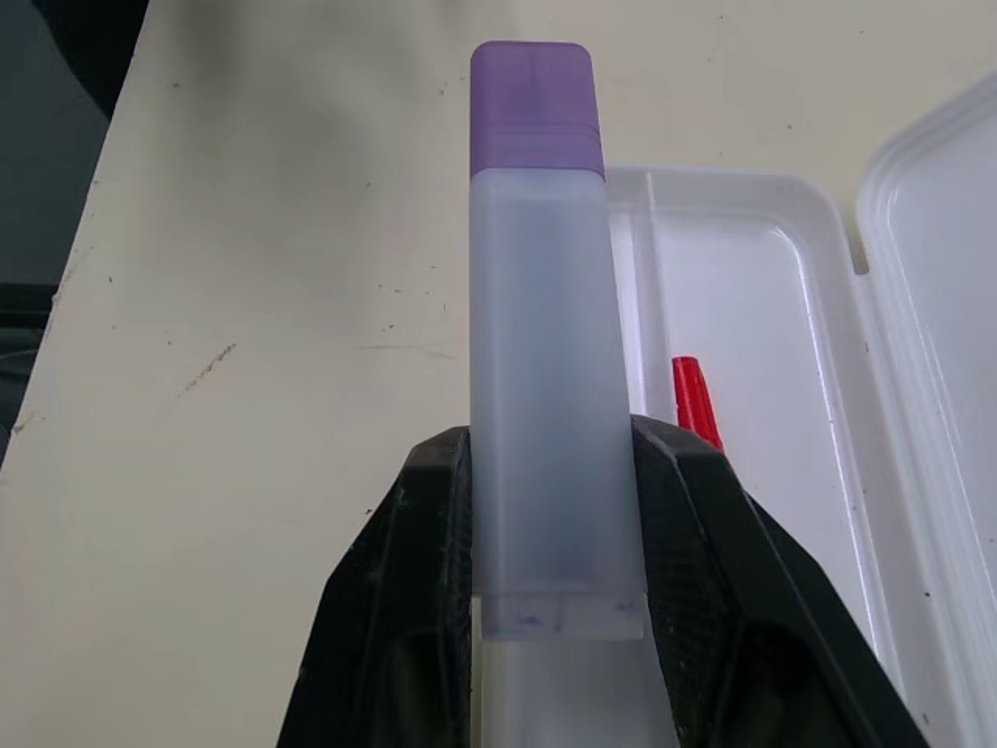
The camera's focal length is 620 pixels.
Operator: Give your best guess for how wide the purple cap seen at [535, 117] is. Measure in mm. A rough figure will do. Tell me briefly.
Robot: Somewhere near 22 millimetres.
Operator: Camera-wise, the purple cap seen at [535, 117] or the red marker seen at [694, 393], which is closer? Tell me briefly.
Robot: Pretty sure it's the purple cap.
